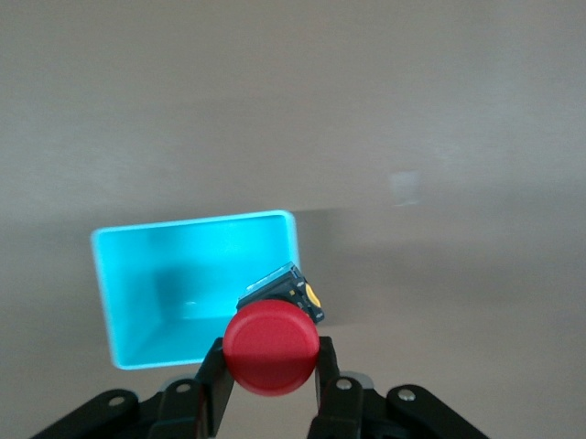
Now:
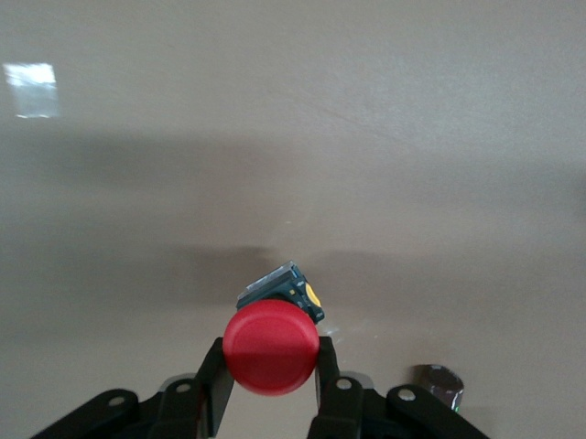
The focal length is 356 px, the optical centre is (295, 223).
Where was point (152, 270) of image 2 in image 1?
[478, 302]
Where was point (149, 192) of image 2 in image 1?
[477, 246]
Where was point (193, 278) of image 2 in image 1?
[507, 305]
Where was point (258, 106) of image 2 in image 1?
[551, 177]
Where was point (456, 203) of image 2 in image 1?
out of view
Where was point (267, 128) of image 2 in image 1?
[558, 191]
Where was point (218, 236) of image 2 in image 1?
[525, 271]
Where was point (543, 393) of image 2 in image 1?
out of view
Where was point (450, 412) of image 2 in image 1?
on the gripper
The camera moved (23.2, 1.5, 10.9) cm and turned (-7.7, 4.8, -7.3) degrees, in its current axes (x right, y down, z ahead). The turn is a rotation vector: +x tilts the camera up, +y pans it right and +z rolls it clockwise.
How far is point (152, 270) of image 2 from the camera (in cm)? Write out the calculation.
Same point in image 1: (478, 302)
Lens distortion: small
Without the rotation = (478, 302) rotated by (7.7, -4.8, 7.3) degrees = (430, 270)
Parallax in x = 430 − 152 = 278 px
Pixels from centre = 430 − 295 = 135 px
Depth = (focal length × move right − pixels from centre × move ahead) ÷ parallax = (356 × 23.2 − 135 × 10.9) ÷ 278 = (8259.2 − 1471.5) ÷ 278 = 6787.7 ÷ 278 = 24.4 cm
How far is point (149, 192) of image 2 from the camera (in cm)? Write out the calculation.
Same point in image 1: (477, 246)
Lens distortion: small
Without the rotation = (477, 246) rotated by (7.7, -4.8, 7.3) degrees = (439, 218)
Parallax in x = 439 − 149 = 290 px
Pixels from centre = 439 − 295 = 144 px
Depth = (focal length × move right − pixels from centre × move ahead) ÷ parallax = (356 × 23.2 − 144 × 10.9) ÷ 290 = (8259.2 − 1569.6) ÷ 290 = 6689.6 ÷ 290 = 23.1 cm
